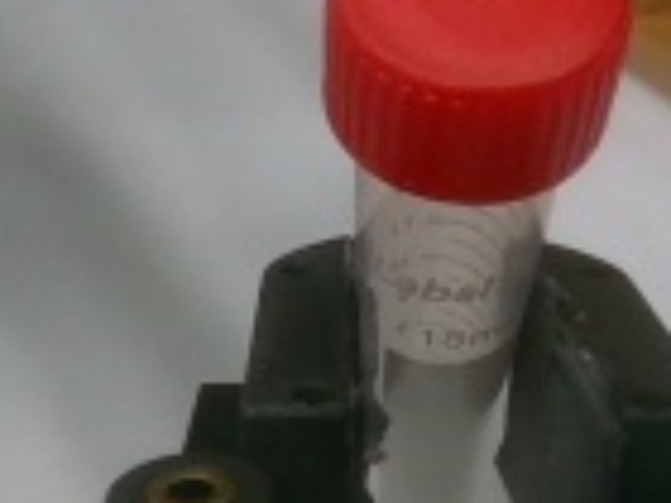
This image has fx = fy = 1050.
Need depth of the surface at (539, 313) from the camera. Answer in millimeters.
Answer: About 83 millimeters
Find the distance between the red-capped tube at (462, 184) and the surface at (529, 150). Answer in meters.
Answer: About 0.004 meters
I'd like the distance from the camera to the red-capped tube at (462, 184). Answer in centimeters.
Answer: About 6.3 centimeters
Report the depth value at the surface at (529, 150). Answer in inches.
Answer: About 2.4 inches
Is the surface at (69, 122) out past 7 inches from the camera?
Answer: Yes
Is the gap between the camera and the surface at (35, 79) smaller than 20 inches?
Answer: Yes
